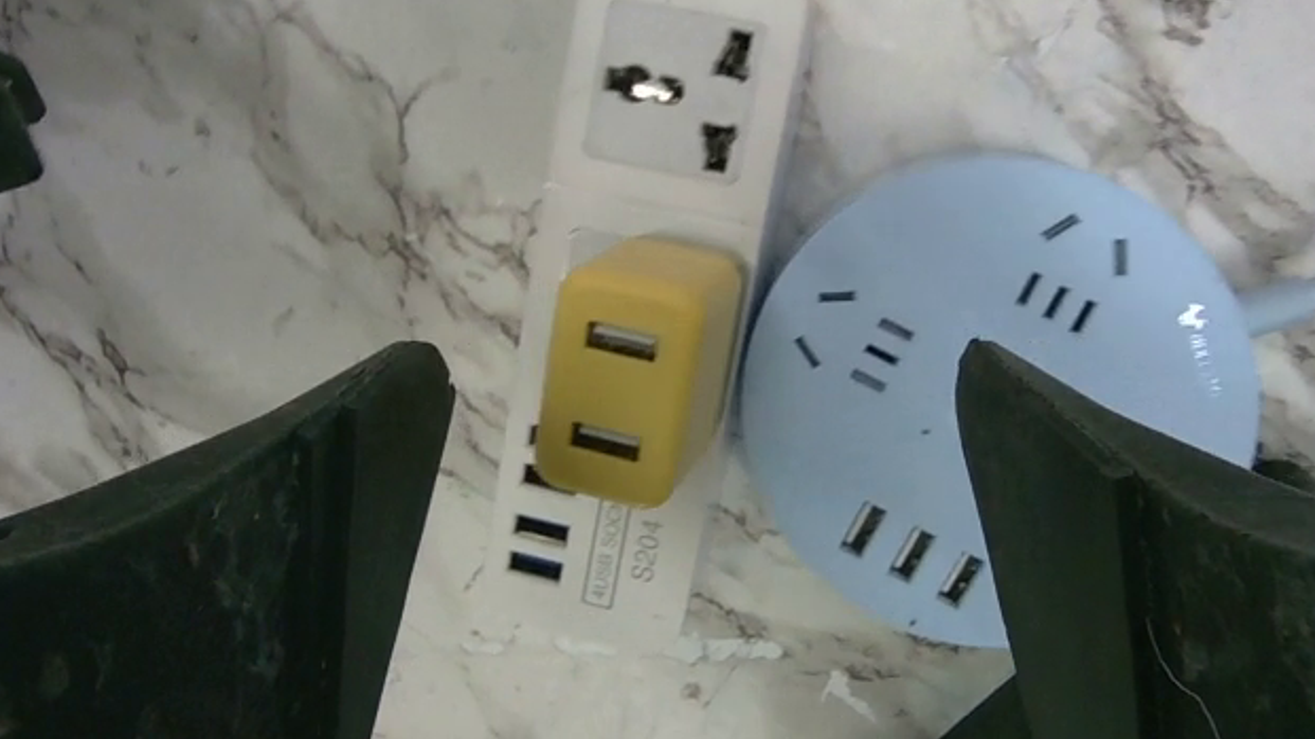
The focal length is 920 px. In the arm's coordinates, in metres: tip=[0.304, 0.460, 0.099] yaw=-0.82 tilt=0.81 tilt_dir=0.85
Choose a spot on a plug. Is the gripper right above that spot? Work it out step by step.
Plug: at (646, 303)
Spot straight below the gripper: (699, 360)
Offset right in the picture ≈ -0.009 m
Offset up in the picture ≈ 0.010 m
Picture right, in the arm's axes = (cos(yaw), sin(yaw)) = (cos(-0.82), sin(-0.82)) = (0.682, -0.731)
Picture up, in the arm's axes = (-sin(yaw), cos(yaw)) = (0.731, 0.682)
Move = offset right × picture right + offset up × picture up = -0.009 × (0.682, -0.731) + 0.010 × (0.731, 0.682) = (0.001, 0.013) m
Goal = tip + move = (0.304, 0.460) + (0.001, 0.013) = (0.305, 0.473) m
Length of the move = √(0.001² + 0.013²) = 0.013 m
Lined up (within 0.02 m)? 0.013 < 0.02, so yes
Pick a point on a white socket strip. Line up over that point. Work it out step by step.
White socket strip: at (689, 39)
Spot straight below the gripper: (699, 360)
Offset right in the picture ≈ -0.008 m
Offset up in the picture ≈ 0.059 m
Picture right, in the arm's axes = (cos(yaw), sin(yaw)) = (cos(-0.82), sin(-0.82)) = (0.682, -0.731)
Picture up, in the arm's axes = (-sin(yaw), cos(yaw)) = (0.731, 0.682)
Move = offset right × picture right + offset up × picture up = -0.008 × (0.682, -0.731) + 0.059 × (0.731, 0.682) = (0.038, 0.046) m
Goal = tip + move = (0.304, 0.460) + (0.038, 0.046) = (0.342, 0.506) m
Length of the move = √(0.038² + 0.046²) = 0.060 m
Lined up already (within 0.02 m)? 0.060 ≥ 0.02, so no
